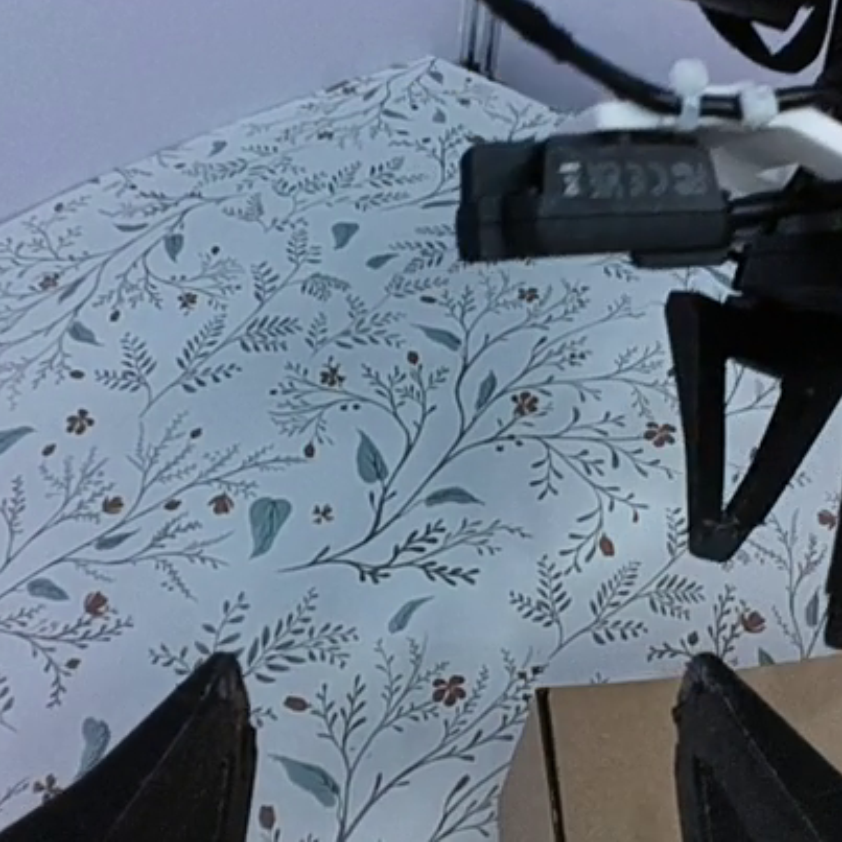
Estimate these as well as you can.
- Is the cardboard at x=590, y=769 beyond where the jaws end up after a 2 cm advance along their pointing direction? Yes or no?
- Yes
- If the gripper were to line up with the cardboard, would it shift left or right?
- Right
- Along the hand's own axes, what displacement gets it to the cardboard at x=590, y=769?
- Right 3.2 cm; down 8.2 cm; forward 3.4 cm
